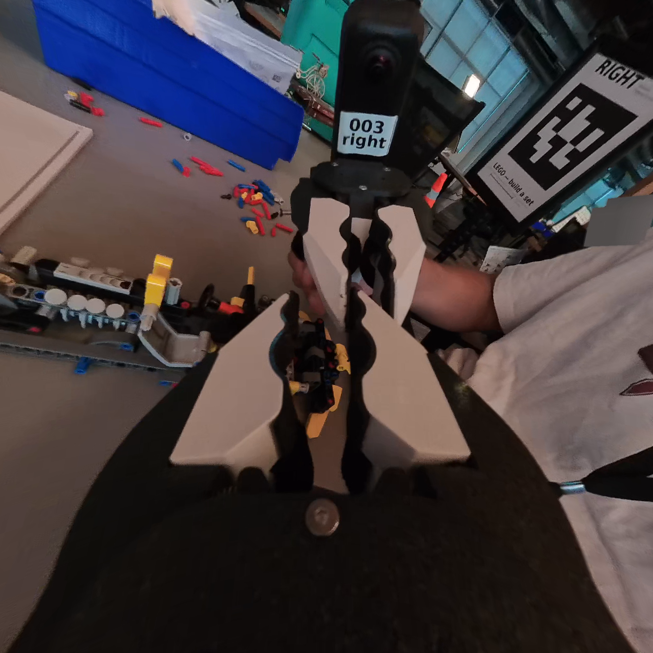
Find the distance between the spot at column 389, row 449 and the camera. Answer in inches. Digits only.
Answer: 2.6
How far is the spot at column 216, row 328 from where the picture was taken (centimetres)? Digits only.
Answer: 18.6
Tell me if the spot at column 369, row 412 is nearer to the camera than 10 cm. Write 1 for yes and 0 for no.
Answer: 1
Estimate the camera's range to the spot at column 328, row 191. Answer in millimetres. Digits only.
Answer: 187
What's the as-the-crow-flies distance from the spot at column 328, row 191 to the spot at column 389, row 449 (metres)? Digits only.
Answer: 0.172
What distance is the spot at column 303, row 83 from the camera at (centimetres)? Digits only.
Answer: 100.9
